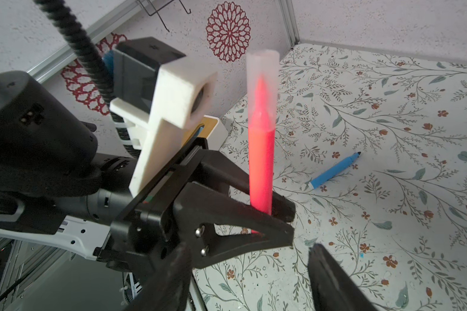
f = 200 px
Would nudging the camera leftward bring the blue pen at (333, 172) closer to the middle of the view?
no

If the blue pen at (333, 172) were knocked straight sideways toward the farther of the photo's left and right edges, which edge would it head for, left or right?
left

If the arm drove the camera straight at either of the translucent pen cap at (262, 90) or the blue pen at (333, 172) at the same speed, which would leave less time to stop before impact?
the translucent pen cap

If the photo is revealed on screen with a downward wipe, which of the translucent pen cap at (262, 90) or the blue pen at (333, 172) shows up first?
the translucent pen cap

